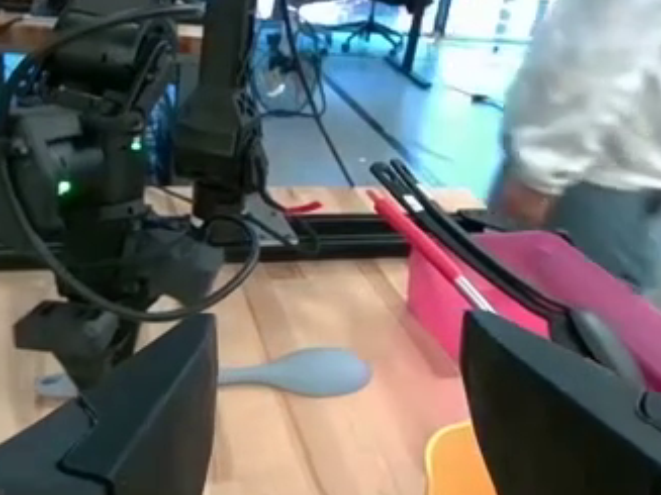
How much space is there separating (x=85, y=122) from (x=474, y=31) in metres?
5.166

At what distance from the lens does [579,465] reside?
0.245 ft

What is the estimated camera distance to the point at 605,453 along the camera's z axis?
7.0cm

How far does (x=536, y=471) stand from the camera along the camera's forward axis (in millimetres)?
85

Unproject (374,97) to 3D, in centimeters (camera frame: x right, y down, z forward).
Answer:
(27.5, -95.2, 419.3)

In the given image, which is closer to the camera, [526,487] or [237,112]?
[526,487]

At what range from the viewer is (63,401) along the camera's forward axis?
490 millimetres

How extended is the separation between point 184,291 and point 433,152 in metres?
3.136

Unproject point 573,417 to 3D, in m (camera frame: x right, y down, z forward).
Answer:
(0.027, 0.019, 0.075)

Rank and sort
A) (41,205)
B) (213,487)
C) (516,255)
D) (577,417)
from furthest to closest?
(516,255) > (213,487) > (41,205) > (577,417)

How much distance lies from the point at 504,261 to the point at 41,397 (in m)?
0.477

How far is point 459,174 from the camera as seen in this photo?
325.9 centimetres

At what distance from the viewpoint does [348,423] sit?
52.5 centimetres

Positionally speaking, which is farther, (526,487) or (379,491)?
(379,491)

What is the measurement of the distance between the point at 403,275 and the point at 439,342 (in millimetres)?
116

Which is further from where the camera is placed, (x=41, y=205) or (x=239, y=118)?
(x=239, y=118)

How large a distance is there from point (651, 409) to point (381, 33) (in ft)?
17.140

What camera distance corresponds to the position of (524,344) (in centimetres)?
9.2

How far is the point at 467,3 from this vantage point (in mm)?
4982

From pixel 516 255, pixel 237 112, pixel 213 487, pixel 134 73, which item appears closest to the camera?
pixel 134 73

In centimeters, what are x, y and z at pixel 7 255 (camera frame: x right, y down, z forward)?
(-31.4, 0.8, 61.8)

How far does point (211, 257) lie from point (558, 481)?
431mm

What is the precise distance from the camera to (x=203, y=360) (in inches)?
3.51
